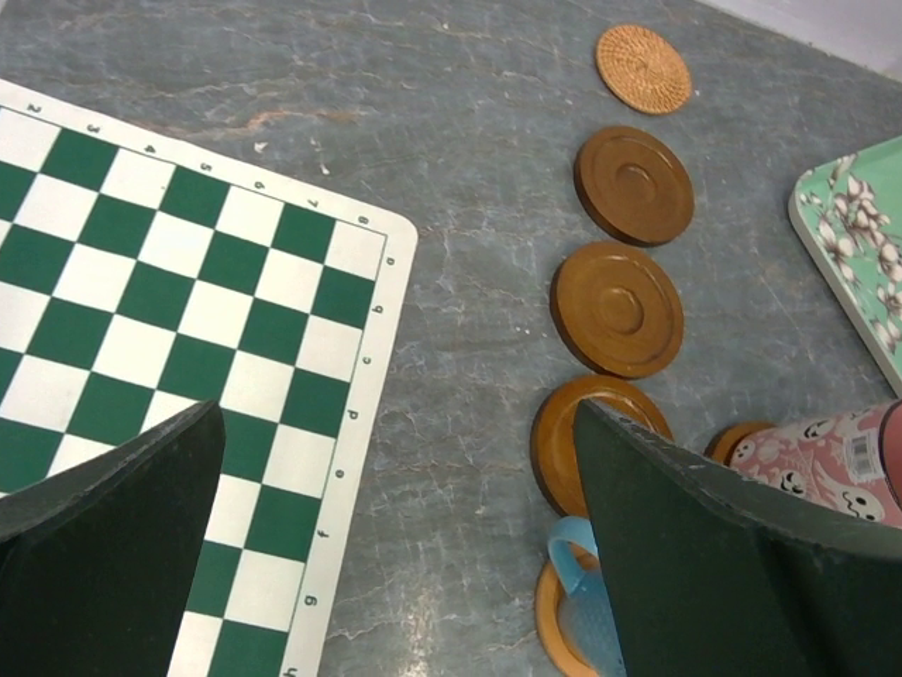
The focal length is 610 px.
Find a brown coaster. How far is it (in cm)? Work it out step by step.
Pixel: (634, 189)
Edge pixels: (587, 141), (680, 233)
Apparent size = sqrt((680 - 587)^2 + (233 - 141)^2) = 131 px
Physical size: about 10.8 cm
Depth = focal length * physical size / apparent size = 610 * 10.8 / 131 = 50.3 cm
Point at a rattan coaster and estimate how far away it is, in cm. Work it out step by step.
Pixel: (639, 59)
Edge pixels: (605, 32), (679, 106)
Apparent size = sqrt((679 - 605)^2 + (106 - 32)^2) = 105 px
Physical size: about 9.6 cm
Depth = focal length * physical size / apparent size = 610 * 9.6 / 105 = 55.8 cm
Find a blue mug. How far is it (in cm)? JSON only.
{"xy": [584, 614], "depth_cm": 33.1}
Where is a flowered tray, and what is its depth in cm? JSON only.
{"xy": [899, 247], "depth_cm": 58.4}
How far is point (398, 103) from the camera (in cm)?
47.2
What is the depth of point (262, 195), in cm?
41.4
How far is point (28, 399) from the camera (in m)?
0.335
